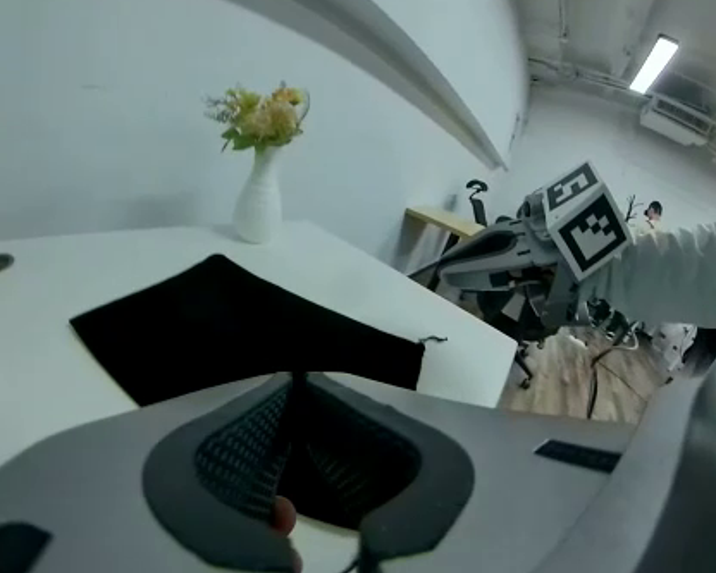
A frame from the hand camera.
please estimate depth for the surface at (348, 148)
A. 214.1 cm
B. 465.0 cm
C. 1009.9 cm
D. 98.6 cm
D
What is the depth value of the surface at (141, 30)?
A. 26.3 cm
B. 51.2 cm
A
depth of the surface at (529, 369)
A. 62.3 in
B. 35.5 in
A
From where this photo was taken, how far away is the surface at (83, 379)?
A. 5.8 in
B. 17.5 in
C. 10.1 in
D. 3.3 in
A
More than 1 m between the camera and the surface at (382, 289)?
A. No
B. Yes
A
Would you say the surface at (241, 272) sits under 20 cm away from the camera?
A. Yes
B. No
B
